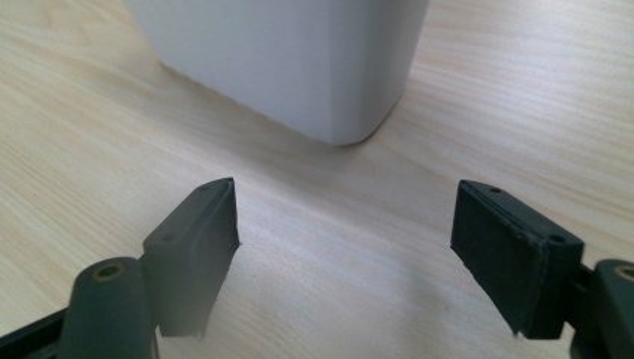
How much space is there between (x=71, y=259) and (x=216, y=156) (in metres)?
0.073

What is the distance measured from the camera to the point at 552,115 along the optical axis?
6.34 inches

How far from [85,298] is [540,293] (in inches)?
3.46

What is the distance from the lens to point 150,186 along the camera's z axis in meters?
0.150

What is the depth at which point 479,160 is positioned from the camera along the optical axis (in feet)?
0.492

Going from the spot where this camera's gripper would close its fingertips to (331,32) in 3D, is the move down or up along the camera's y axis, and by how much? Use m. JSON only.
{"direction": "up", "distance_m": 0.052}

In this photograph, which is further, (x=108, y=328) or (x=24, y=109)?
(x=24, y=109)

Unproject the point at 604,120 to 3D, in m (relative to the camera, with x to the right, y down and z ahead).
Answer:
(0.141, -0.029, 0.158)

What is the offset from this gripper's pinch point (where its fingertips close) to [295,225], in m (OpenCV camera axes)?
(-0.018, 0.013, 0.025)

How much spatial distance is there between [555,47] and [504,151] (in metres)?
0.087

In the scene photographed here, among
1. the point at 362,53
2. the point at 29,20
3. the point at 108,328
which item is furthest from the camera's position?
the point at 29,20

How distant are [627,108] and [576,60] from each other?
0.122 ft

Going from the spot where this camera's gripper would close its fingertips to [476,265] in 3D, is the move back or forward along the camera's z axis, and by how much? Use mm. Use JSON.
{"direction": "back", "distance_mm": 24}

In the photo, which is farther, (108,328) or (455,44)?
(455,44)

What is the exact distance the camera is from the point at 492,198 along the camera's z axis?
8.4cm

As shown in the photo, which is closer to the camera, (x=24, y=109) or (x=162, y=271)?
(x=162, y=271)

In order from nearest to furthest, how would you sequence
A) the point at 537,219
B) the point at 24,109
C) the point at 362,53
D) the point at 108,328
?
the point at 108,328
the point at 537,219
the point at 362,53
the point at 24,109

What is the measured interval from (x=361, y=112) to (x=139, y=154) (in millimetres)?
110

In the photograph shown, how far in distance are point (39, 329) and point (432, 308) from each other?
0.112m

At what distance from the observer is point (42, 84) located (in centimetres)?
19.1

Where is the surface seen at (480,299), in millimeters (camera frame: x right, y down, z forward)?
(61, 45, 120)

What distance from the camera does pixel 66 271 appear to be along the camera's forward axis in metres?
0.131

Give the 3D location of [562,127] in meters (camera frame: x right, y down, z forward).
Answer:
(0.120, -0.025, 0.157)

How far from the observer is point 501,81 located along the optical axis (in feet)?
0.573

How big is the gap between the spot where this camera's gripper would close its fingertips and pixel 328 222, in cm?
2.8

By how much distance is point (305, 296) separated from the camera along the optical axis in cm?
12.3

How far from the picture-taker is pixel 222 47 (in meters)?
0.136
